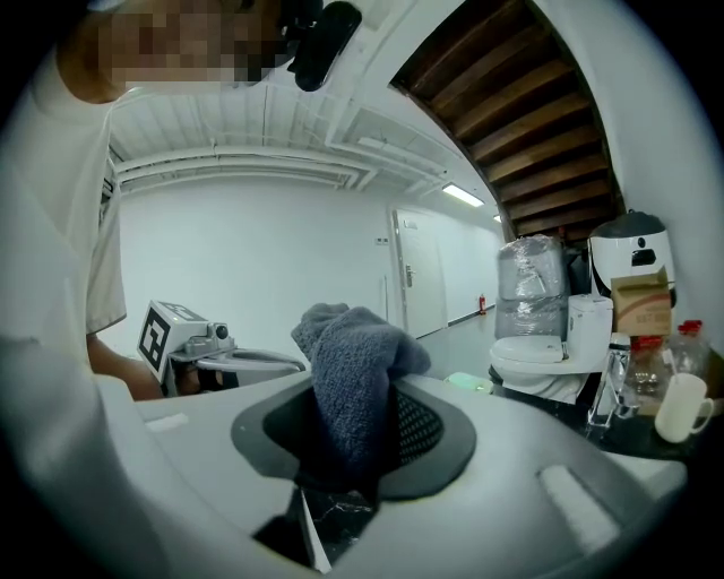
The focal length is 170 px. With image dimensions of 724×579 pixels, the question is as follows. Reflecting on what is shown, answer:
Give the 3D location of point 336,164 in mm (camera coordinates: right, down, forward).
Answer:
(-256, -1424, 1780)

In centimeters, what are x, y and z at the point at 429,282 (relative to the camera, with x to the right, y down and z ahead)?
(115.3, -3.6, 264.9)

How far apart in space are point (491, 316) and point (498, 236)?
241.1cm

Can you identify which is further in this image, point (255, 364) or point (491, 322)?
point (491, 322)

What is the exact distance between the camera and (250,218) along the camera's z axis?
1.64 meters

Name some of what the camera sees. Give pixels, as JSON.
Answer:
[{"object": "cloth", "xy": [355, 373]}]

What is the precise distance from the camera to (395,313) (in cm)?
235.3

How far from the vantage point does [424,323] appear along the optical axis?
8.472 feet

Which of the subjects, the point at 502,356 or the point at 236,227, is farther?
the point at 236,227

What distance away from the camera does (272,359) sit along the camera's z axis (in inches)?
7.54

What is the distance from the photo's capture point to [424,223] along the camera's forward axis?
105.56 inches

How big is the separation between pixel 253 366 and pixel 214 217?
2.15 metres

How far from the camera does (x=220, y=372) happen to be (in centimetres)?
12.3

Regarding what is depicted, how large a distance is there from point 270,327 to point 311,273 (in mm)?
751

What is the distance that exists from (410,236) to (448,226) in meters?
1.10

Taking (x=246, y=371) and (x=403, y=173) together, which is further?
(x=403, y=173)

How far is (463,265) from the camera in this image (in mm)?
3088

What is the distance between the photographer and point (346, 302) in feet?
6.78
